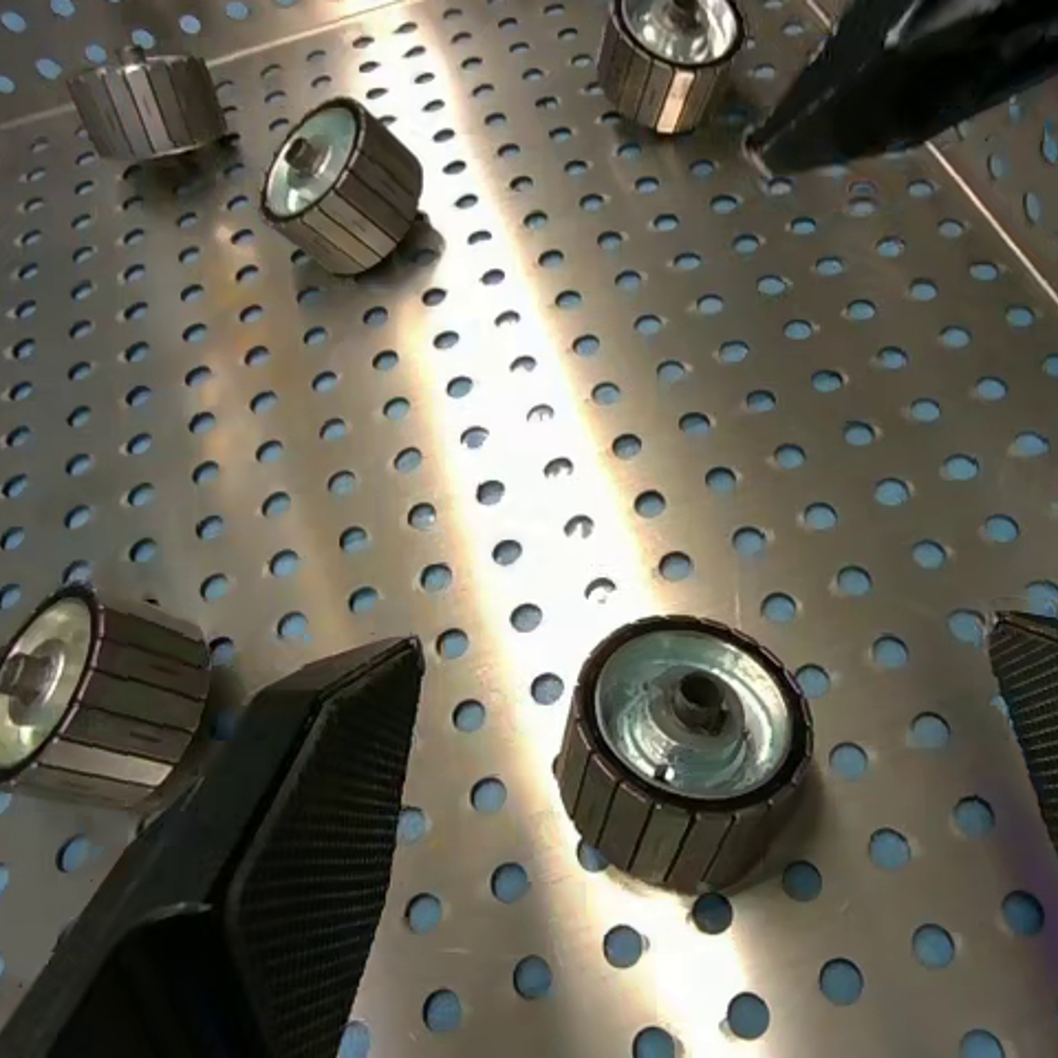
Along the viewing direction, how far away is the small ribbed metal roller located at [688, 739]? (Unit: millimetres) Approximately 132 millimetres.
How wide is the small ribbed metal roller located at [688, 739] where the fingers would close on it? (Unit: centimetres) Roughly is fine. roughly 4 centimetres
